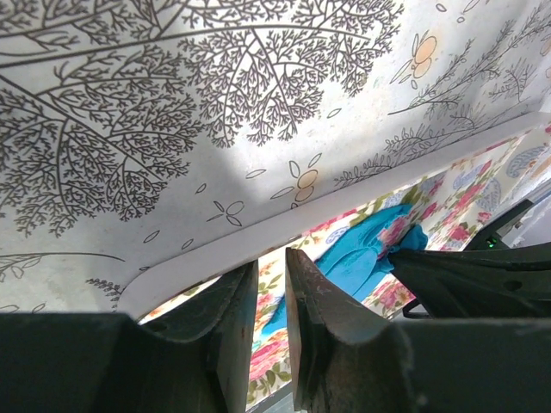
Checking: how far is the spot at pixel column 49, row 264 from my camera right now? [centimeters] Roughly 9.7 cm from the viewpoint.
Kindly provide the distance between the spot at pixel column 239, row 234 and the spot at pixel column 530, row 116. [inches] Around 8.5 in.
